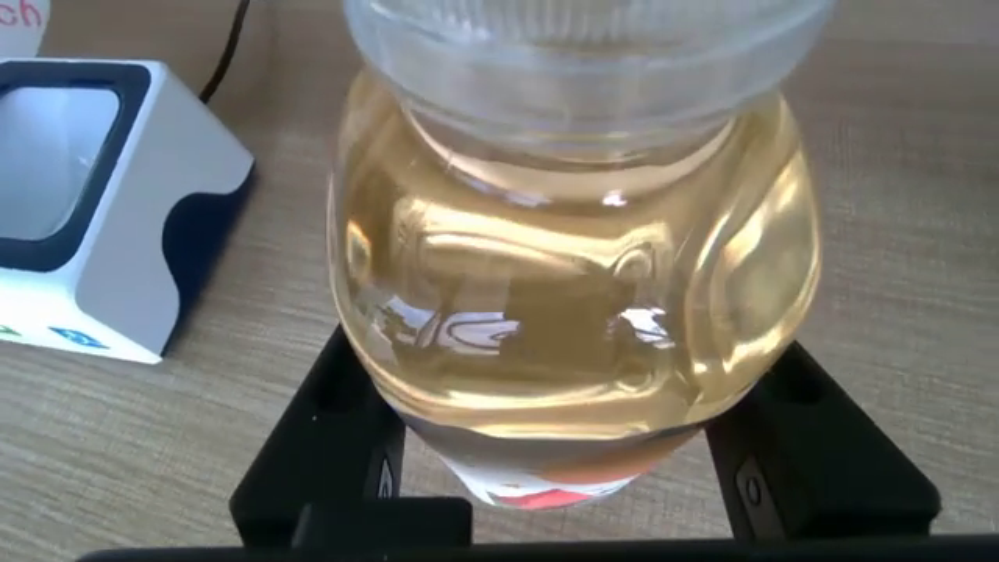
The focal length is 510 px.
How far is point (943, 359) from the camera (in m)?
0.183
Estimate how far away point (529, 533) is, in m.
0.174
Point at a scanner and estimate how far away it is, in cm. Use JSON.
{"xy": [94, 219], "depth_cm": 18.1}
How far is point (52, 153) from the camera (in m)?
0.194
